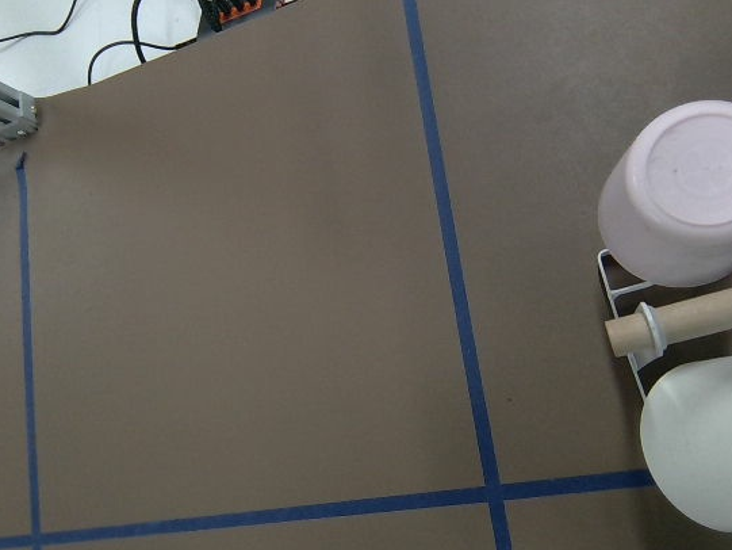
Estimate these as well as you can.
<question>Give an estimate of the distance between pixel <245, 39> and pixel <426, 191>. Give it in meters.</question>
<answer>0.218m</answer>
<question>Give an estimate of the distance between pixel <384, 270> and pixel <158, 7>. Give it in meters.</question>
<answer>0.465m</answer>
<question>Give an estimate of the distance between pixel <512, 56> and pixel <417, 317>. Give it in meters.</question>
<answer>0.196m</answer>
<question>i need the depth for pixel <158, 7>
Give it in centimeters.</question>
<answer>70.7cm</answer>
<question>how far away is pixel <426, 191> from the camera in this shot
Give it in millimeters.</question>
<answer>449mm</answer>
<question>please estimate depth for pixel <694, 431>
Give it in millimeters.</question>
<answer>254mm</answer>
